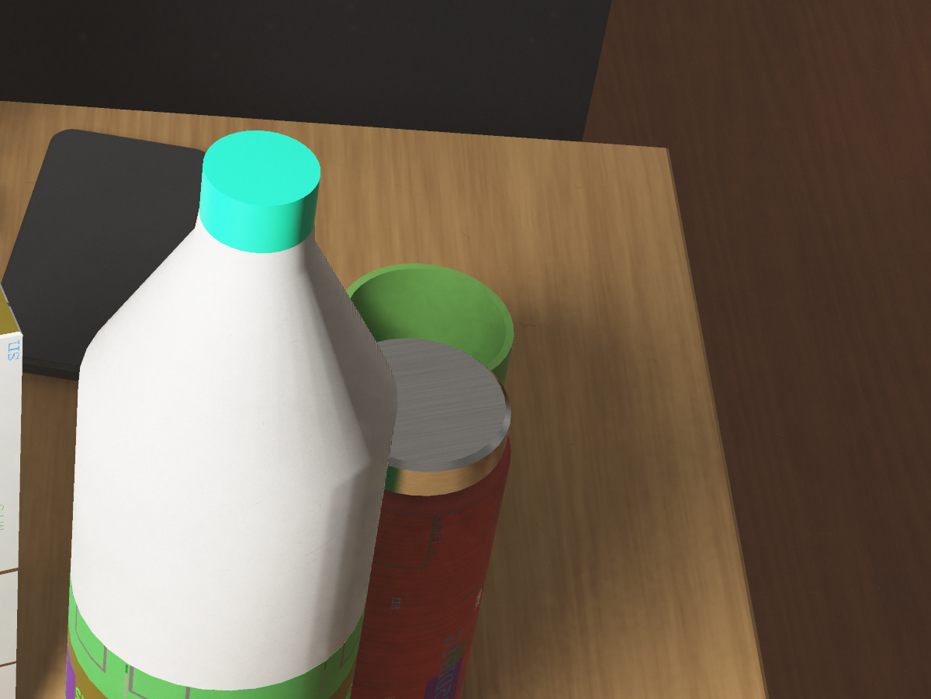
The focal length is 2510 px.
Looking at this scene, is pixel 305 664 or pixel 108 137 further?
pixel 108 137

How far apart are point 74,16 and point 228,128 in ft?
0.919

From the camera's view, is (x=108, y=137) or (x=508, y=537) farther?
(x=108, y=137)

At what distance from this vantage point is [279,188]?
0.634 m

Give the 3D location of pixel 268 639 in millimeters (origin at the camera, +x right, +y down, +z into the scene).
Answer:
(-55, 81, 702)

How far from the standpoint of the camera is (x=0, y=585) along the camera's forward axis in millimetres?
825

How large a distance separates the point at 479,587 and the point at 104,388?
22.0 cm

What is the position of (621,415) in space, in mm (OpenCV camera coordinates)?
(65, 27, 1042)

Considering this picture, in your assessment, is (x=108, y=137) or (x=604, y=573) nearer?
(x=604, y=573)

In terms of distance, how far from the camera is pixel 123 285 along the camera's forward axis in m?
1.047

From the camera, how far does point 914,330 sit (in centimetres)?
214.5

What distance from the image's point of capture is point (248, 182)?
634mm

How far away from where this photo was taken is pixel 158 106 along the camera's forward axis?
4.708 feet

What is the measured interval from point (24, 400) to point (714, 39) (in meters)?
1.509

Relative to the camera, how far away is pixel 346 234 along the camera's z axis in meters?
1.102

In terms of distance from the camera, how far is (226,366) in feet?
2.133

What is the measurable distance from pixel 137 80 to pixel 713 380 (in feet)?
2.536
